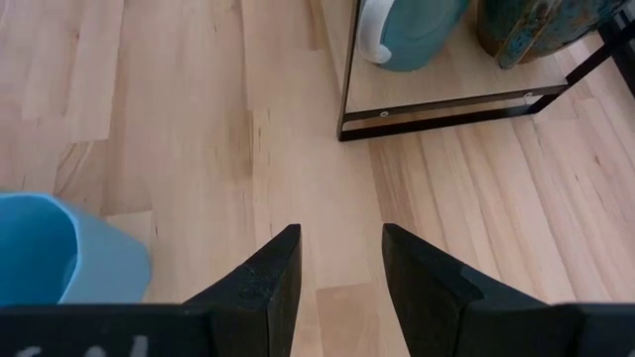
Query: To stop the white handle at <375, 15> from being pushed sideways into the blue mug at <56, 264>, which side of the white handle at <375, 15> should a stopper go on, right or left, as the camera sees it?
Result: Left.
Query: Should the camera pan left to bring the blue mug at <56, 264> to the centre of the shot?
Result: Yes.
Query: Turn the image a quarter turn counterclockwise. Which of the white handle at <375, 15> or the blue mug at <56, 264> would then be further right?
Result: The blue mug.
